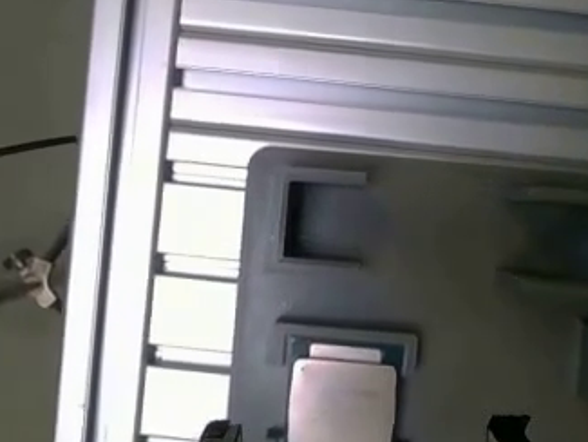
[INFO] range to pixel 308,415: 28.4 centimeters
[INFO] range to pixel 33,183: 112.7 centimeters
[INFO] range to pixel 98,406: 31.2 centimeters
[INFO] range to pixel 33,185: 112.7 centimeters
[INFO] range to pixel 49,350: 113.1 centimeters
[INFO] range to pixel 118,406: 30.9 centimeters
